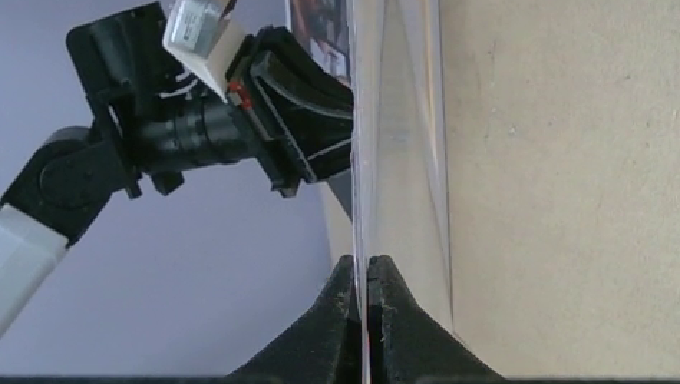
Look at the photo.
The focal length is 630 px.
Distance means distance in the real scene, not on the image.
distance from the spot at (571, 139) to the spot at (504, 184) is roughly 70 mm
The actual distance between the spot at (656, 376) and the spot at (474, 218) is close to 157 mm.
The spot at (497, 208) lies at roughly 354 mm from the camera.
The spot at (474, 218) sits 385 mm from the camera.
Measured in 3D, the distance from the spot at (627, 89) to the spot at (497, 208) is 131 mm.
